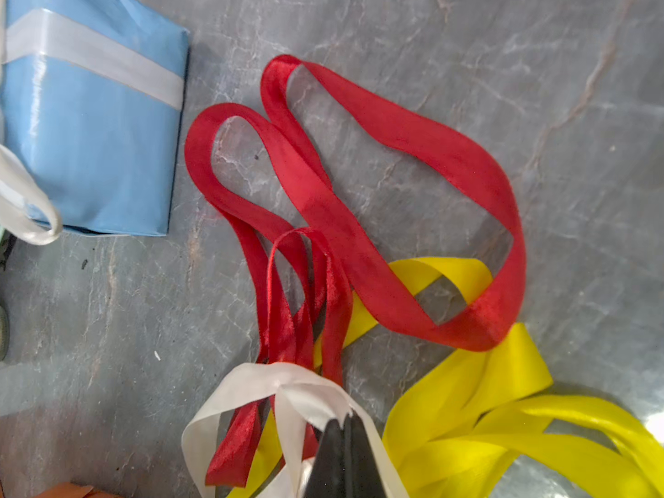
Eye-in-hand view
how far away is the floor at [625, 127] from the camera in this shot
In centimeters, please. 10.2 cm
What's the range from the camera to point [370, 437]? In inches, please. 4.4 in
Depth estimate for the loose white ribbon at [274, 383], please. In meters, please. 0.137 m
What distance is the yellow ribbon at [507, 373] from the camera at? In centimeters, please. 10.3 cm
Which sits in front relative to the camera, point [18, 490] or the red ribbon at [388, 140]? the red ribbon at [388, 140]
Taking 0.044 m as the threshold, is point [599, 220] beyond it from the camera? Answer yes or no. yes
